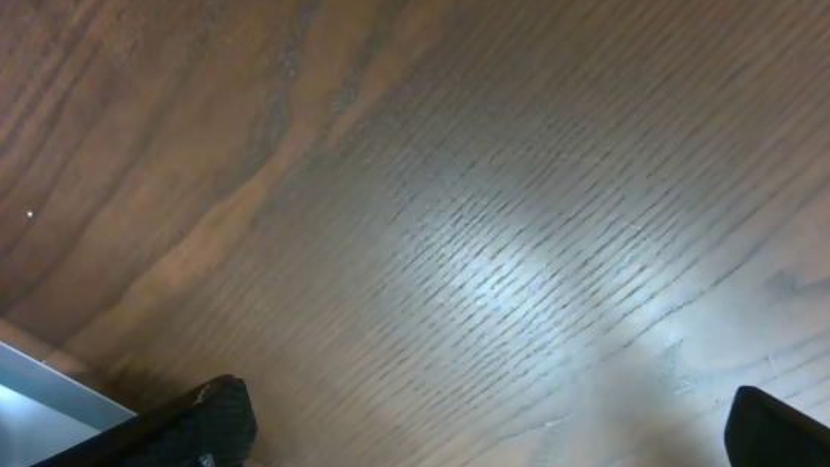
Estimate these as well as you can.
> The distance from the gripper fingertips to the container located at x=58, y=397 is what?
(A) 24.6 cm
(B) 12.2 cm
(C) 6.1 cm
(A)
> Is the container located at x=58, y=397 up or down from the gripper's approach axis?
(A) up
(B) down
(B)
